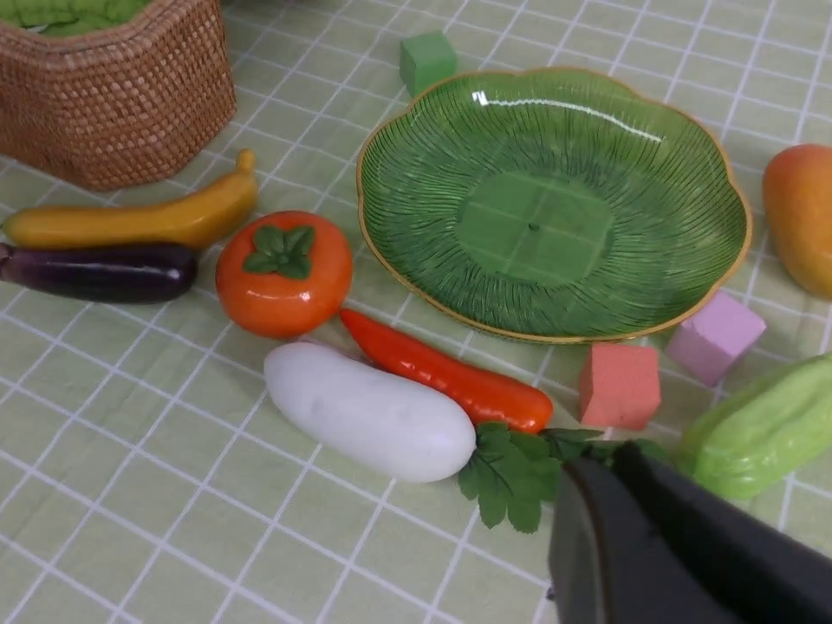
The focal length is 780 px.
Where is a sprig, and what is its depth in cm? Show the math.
Position in the image: (507, 472)
Edge pixels: (535, 531), (543, 430)
Size in pixels = sqrt((543 - 535)^2 + (531 - 430)^2) = 101 px
True size: about 5.4 cm
Depth = focal length * true size / size in pixels = 780 * 5.4 / 101 = 41.7 cm
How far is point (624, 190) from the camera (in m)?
0.563
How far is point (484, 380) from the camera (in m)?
0.444
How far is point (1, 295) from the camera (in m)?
0.549
